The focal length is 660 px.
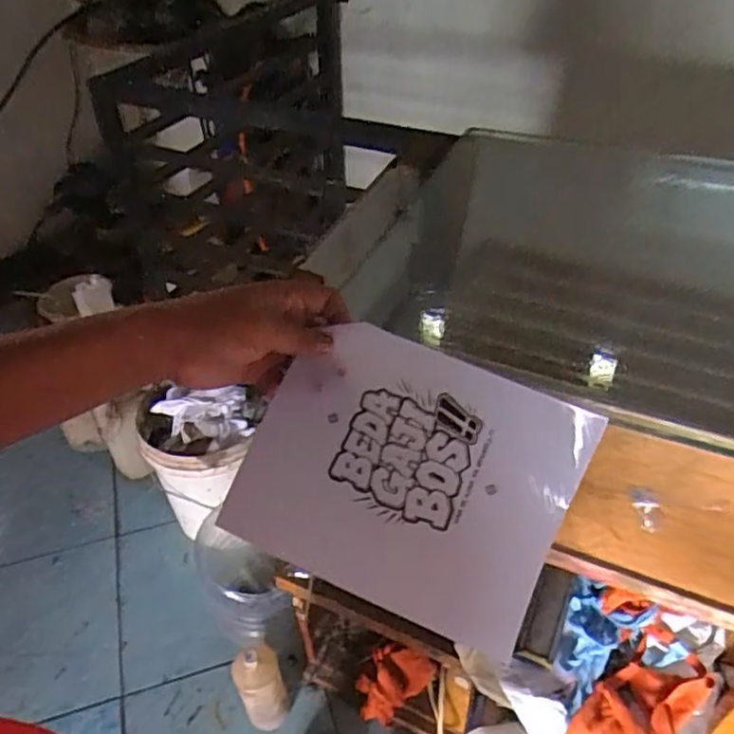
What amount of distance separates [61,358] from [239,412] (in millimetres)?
1010

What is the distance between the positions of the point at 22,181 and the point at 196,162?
2.283 feet

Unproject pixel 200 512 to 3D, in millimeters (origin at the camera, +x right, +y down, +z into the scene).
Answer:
(-376, 328, 1479)

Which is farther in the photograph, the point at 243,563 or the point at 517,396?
the point at 243,563

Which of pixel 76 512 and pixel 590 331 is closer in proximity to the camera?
pixel 590 331

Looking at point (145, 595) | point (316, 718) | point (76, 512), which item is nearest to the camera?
point (316, 718)

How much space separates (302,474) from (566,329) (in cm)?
54.5

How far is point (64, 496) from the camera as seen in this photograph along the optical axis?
1700mm

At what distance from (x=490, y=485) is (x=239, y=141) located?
3.481 ft

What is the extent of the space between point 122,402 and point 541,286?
107.8 centimetres

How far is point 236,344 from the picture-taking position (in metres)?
0.417

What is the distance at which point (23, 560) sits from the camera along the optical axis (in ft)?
5.200

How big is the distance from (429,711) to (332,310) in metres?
1.089

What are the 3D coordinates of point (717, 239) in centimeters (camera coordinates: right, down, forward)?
(45.2, -16.5, 84.6)

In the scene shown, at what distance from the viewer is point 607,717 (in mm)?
867

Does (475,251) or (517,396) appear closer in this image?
(517,396)

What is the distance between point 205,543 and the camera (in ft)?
5.112

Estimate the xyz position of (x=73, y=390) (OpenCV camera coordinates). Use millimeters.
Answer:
(-183, 14, 409)

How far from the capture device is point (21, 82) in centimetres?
51.8

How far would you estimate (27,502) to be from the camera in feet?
5.575

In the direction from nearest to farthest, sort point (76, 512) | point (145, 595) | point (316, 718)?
1. point (316, 718)
2. point (145, 595)
3. point (76, 512)

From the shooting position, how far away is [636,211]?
2.863ft

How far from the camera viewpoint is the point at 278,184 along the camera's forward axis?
1.345 meters
